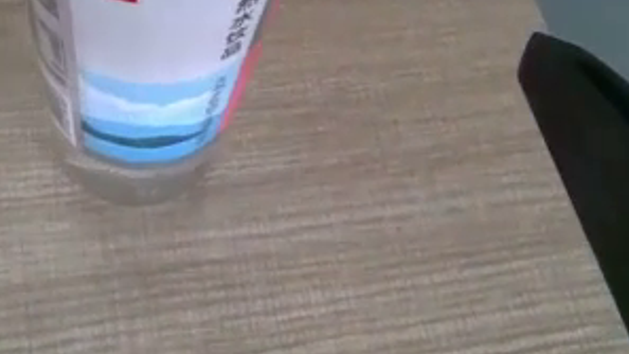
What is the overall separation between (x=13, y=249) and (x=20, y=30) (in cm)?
8.7

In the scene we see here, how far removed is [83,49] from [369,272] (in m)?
0.14

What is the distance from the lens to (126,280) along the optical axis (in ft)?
0.76

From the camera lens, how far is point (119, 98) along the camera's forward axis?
6.30 inches

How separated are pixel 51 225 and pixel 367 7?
0.524 ft

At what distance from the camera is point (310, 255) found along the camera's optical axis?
9.96 inches

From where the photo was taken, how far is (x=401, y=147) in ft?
0.92

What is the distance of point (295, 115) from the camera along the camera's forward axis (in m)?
0.27

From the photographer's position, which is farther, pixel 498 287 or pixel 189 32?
pixel 498 287

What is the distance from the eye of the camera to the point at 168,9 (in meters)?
0.13

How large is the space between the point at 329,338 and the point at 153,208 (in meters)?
0.07

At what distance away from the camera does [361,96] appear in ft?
0.93

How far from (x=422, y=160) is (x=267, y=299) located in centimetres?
8.4

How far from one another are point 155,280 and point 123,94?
9.4 centimetres

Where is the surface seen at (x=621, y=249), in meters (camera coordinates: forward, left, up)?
(0.104, -0.041, -0.009)

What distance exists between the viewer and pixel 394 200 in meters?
0.27

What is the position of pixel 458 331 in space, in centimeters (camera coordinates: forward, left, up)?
(25.7, -4.8, -5.2)

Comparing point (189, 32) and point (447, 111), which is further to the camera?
point (447, 111)

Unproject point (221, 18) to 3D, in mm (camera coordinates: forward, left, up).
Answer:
(140, 19, 33)

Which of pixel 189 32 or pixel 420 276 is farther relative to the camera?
pixel 420 276

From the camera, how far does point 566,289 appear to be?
27.3cm
